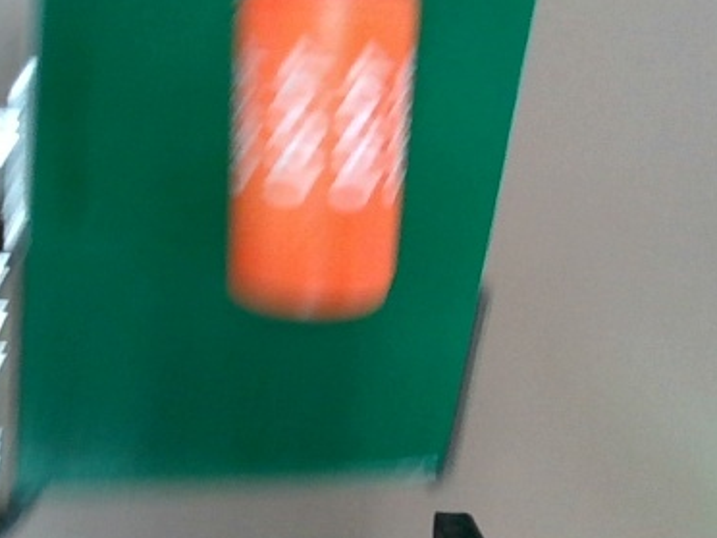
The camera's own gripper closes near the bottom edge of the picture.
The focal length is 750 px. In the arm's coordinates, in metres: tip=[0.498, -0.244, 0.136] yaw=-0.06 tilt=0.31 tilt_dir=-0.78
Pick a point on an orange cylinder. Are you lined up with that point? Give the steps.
Orange cylinder: at (324, 39)
Going straight down, the gripper lands at: (173, 379)
Offset right in the picture: about 0.045 m
Offset up in the picture: about 0.104 m
Picture right, in the arm's axes = (cos(yaw), sin(yaw)) = (cos(-0.06), sin(-0.06)) = (0.998, -0.060)
Picture up, in the arm's axes = (-sin(yaw), cos(yaw)) = (0.060, 0.998)
Move = offset right * picture right + offset up * picture up = 0.045 * (0.998, -0.060) + 0.104 * (0.060, 0.998) = (0.051, 0.101) m
New position = tip + move = (0.498, -0.244) + (0.051, 0.101) = (0.549, -0.143) m
Length of the move = sqrt(0.051^2 + 0.101^2) = 0.113 m
Lined up (within 0.02 m)? 0.113 >= 0.02, so no
